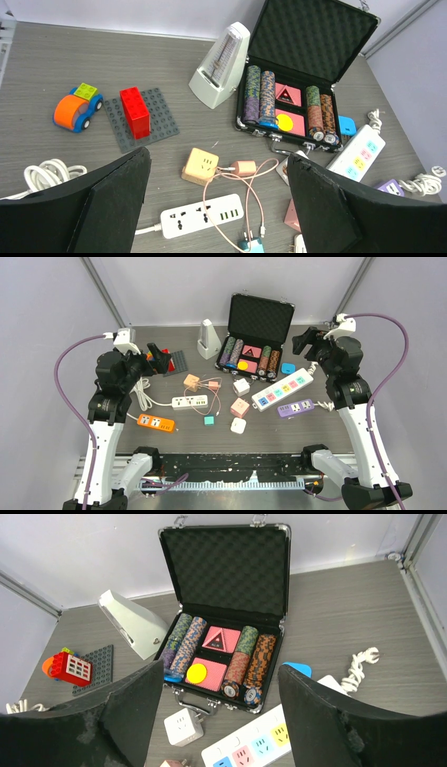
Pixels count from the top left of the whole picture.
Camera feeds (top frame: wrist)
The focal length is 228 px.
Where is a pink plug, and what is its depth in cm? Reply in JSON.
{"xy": [244, 167], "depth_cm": 48.4}
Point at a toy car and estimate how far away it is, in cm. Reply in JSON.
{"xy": [76, 108], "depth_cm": 42.4}
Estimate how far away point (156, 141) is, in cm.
49.3
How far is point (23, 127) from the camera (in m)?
0.43
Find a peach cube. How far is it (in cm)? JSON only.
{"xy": [200, 165], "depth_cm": 44.5}
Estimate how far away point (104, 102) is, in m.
0.49
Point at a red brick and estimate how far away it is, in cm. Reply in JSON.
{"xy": [134, 111], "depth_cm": 40.1}
